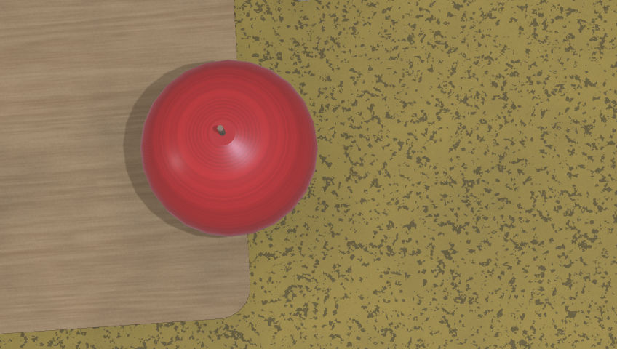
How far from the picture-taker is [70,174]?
112.6cm

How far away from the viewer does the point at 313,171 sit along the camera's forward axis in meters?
1.087

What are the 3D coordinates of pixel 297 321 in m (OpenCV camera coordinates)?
(-0.005, 0.063, 1.111)

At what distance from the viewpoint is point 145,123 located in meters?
1.079

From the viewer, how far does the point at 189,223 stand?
3.539 ft

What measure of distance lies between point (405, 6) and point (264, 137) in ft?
0.373

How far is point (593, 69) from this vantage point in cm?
112.3

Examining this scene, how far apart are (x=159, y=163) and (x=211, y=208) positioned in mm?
29

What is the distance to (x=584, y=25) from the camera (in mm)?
1127

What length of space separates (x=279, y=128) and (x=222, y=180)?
0.032 m

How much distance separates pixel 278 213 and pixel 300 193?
1.3 centimetres

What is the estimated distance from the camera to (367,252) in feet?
3.656

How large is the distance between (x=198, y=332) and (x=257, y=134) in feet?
0.345

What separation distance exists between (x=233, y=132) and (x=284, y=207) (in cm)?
4.3

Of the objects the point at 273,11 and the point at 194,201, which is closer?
the point at 194,201

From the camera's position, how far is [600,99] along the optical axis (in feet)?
3.677

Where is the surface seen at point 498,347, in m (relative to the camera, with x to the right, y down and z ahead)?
(0.082, 0.075, 1.104)

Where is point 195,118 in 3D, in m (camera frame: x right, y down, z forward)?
(-0.047, -0.023, 1.058)

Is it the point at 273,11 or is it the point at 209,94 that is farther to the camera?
the point at 273,11

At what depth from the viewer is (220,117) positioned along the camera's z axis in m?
1.056
